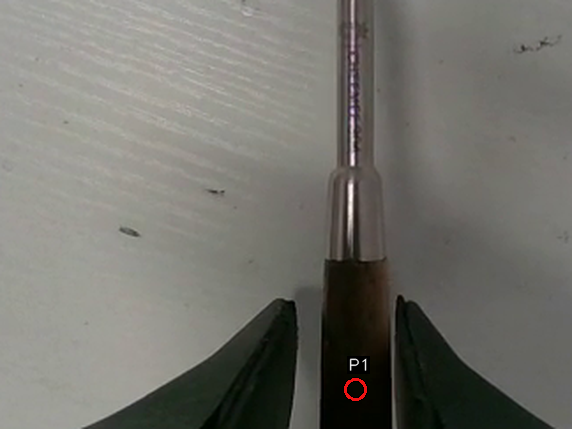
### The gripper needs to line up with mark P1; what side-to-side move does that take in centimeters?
0.3 cm to the right

